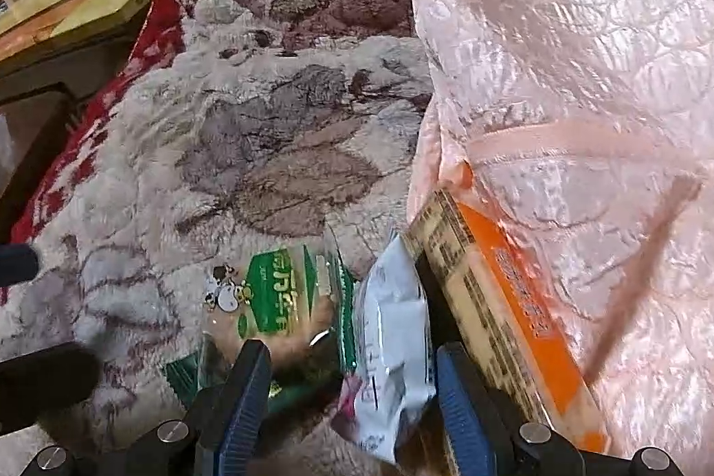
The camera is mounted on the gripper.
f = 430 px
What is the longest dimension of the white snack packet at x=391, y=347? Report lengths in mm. approximately 62 millimeters
